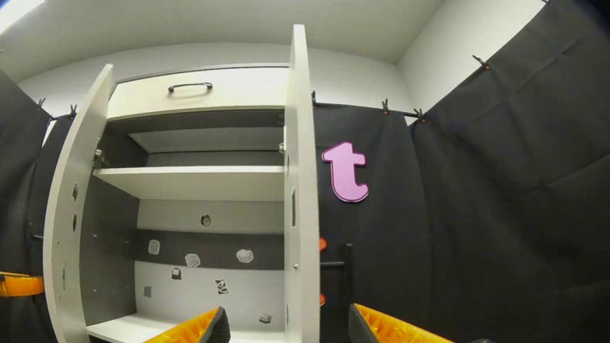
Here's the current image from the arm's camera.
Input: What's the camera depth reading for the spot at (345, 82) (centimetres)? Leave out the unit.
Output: 202.7
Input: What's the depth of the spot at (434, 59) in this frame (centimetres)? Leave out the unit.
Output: 165.5
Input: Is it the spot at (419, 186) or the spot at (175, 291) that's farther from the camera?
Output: spot at (419, 186)
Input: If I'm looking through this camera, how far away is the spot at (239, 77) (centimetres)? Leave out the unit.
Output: 58.7
